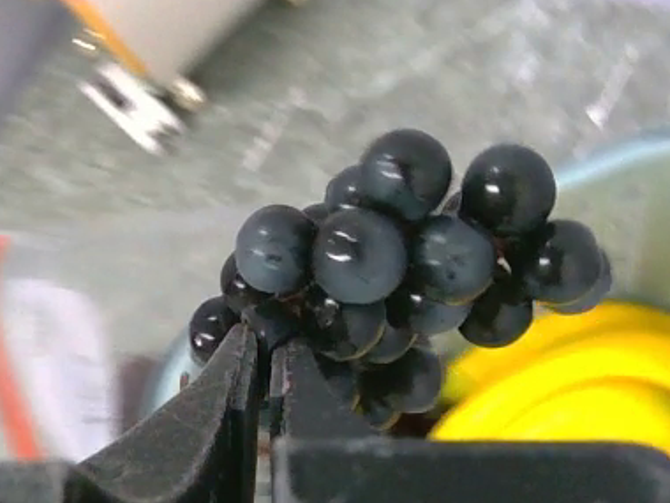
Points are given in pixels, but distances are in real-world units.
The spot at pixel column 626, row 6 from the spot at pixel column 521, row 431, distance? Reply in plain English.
I get 33.5 cm.
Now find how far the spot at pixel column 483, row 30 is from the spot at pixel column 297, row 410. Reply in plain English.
Just about 49.1 cm.
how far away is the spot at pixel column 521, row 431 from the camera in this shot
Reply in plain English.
It's 33.2 cm away.
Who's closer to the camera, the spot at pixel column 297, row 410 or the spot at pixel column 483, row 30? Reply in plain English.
That would be the spot at pixel column 297, row 410.
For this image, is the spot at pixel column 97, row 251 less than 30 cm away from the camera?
No.
